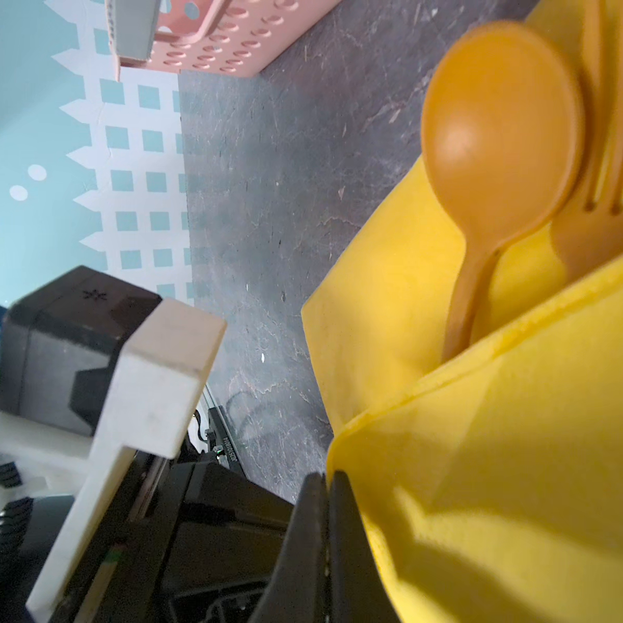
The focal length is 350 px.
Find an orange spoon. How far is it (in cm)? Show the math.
Position in the image: (502, 134)
Opposite edges: (433, 191), (569, 191)
Size in the image = 569 − 433 = 136 px
Real size ≈ 3.1 cm
Distance from the camera = focal length × real size / size in the image = 350 × 3.1 / 136 = 8.0 cm
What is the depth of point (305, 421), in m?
0.224
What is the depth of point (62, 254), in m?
0.548
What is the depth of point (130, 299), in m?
0.097
